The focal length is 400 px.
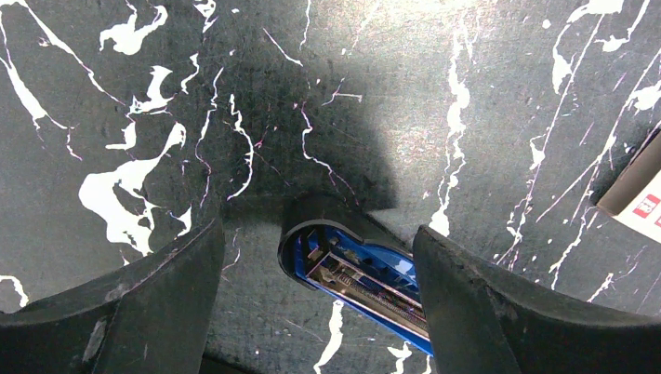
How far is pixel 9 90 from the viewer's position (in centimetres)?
12.4

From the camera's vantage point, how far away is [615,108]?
156mm

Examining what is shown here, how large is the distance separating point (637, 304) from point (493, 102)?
15.1 cm

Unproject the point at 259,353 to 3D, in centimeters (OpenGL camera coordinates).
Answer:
(-3.4, -8.0, -19.3)

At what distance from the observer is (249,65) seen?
131 millimetres

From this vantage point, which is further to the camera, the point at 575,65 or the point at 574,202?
the point at 574,202

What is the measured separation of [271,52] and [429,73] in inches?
2.16

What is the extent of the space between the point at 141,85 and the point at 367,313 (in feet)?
0.371

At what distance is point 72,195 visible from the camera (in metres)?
0.143

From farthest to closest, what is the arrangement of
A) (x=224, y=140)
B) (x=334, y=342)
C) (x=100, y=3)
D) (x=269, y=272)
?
1. (x=334, y=342)
2. (x=269, y=272)
3. (x=224, y=140)
4. (x=100, y=3)

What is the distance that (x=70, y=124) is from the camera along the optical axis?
0.131m

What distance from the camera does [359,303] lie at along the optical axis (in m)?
0.145

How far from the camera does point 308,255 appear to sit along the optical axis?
0.139 meters

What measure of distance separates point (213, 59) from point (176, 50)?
1.2 cm

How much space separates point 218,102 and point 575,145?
0.456ft

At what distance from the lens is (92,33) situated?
120mm

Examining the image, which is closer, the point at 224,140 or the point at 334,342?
the point at 224,140

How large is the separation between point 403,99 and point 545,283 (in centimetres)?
12.2

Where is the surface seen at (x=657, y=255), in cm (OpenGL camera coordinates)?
(15.9, -3.3, -19.7)

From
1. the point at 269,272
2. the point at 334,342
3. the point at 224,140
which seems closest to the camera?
the point at 224,140

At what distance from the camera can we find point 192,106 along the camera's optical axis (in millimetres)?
134

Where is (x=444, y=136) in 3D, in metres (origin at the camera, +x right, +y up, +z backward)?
(0.043, 0.019, -0.152)

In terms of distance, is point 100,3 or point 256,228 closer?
point 100,3
